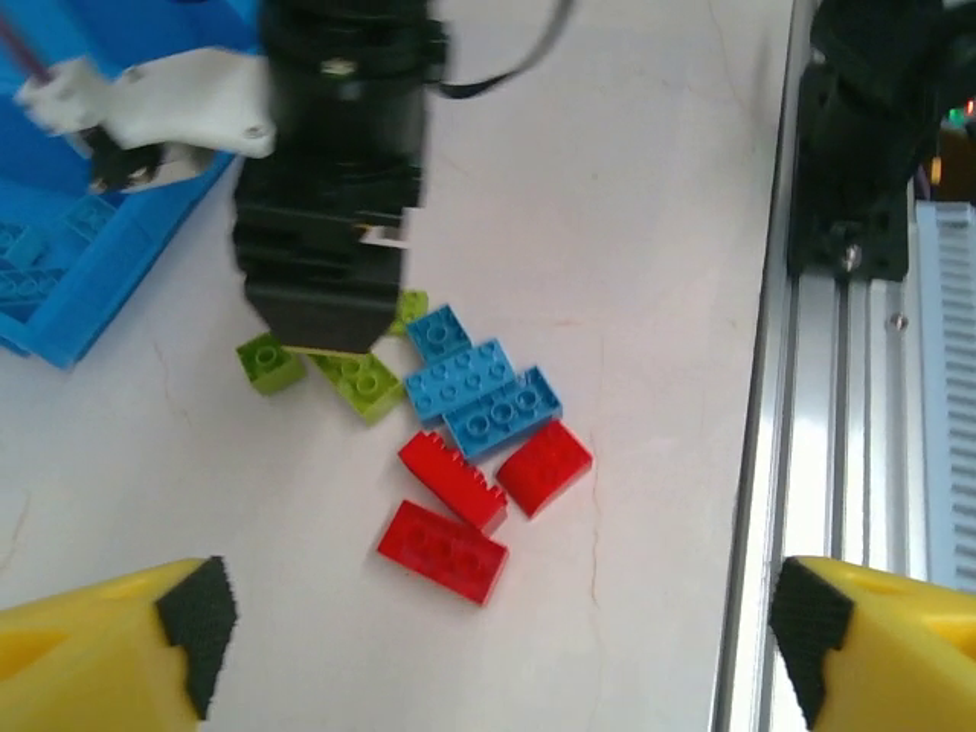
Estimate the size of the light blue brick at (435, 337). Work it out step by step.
Actual size: about 3.2 cm
Opposite edges: (416, 347), (461, 324)
Size in pixels = sqrt((461 - 416)^2 + (347 - 324)^2) = 51 px
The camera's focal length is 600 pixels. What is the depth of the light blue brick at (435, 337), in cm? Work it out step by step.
Distance = focal length * actual size / size in pixels = 600 * 3.2 / 51 = 37.6 cm
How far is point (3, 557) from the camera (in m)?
0.362
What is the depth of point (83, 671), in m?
0.063
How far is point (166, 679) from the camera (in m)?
0.078
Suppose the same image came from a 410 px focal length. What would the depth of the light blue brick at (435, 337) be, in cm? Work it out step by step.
Distance = focal length * actual size / size in pixels = 410 * 3.2 / 51 = 25.7 cm
